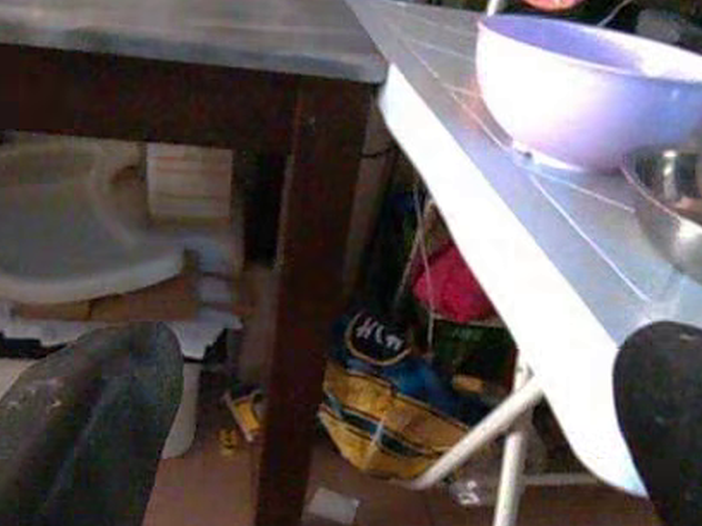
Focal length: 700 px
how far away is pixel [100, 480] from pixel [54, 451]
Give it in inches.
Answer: 0.3 in
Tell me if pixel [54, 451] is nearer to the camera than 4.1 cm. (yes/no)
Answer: no
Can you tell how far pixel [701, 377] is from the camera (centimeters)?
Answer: 8.2 cm
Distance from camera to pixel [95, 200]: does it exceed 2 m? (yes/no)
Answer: no
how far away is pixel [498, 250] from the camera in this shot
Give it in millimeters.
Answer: 340 mm
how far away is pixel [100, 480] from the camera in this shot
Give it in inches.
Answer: 2.8 in
